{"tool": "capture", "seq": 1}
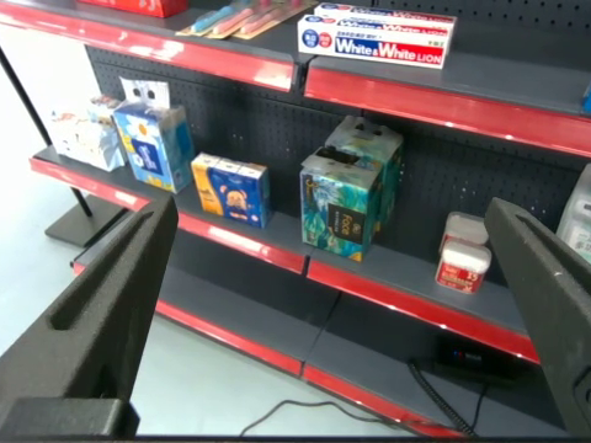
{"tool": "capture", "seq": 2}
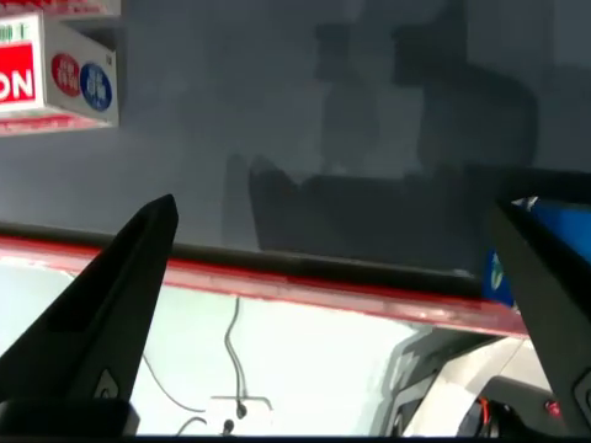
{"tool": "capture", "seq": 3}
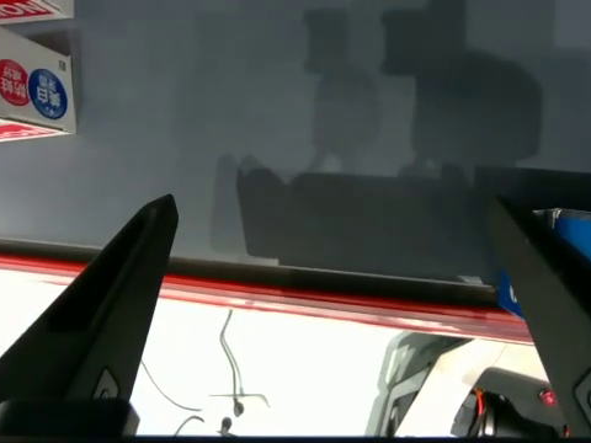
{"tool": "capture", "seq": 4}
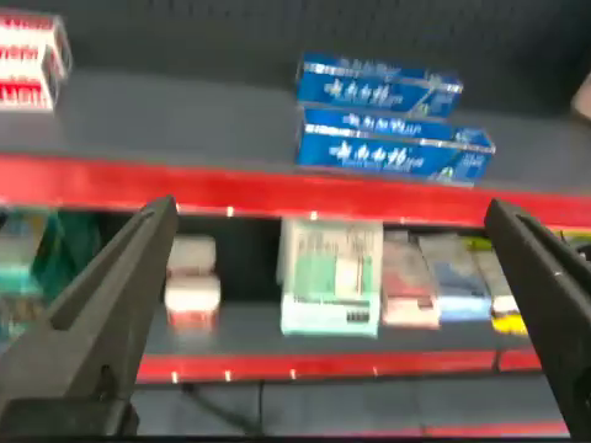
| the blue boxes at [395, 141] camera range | 34.5 centimetres |
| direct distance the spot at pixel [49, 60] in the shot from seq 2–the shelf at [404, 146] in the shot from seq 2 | 14.6 centimetres |
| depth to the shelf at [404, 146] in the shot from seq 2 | 16.8 centimetres |
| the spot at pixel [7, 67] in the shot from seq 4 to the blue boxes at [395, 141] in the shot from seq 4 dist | 32.0 centimetres |
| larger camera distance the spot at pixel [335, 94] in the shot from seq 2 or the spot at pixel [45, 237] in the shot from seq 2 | The spot at pixel [45, 237] in the shot from seq 2 |
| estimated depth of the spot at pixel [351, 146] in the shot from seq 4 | 34.6 centimetres |
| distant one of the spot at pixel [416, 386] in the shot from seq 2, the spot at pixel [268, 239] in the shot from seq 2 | The spot at pixel [416, 386] in the shot from seq 2 |
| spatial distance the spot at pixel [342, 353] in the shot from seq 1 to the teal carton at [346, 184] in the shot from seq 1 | 51.8 centimetres |
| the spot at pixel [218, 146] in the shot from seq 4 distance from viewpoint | 36.1 centimetres |
